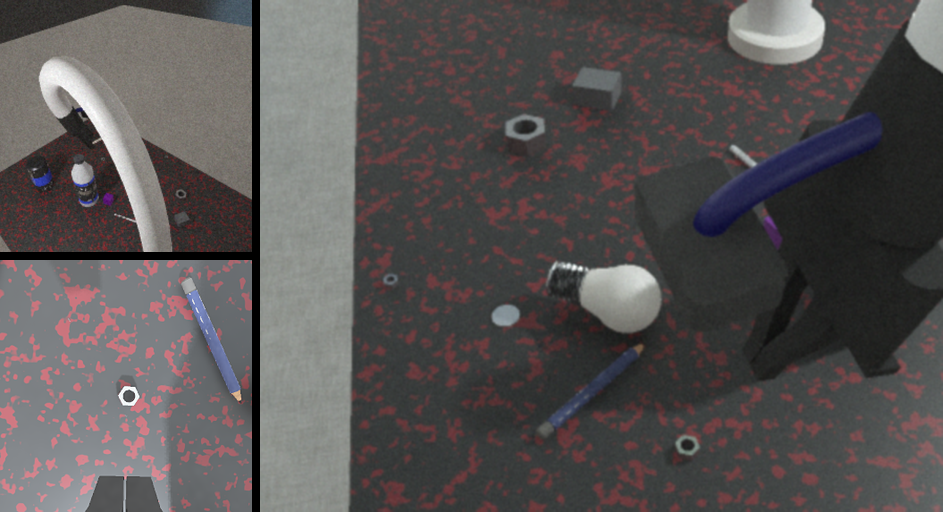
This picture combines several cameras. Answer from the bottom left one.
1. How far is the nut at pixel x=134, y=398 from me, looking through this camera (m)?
0.191
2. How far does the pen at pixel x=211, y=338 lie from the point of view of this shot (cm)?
19.7
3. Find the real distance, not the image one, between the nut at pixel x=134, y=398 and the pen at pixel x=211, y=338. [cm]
6.9
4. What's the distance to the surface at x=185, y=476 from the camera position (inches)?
8.1
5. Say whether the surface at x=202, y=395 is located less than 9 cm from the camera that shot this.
no
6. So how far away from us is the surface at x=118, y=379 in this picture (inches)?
7.7
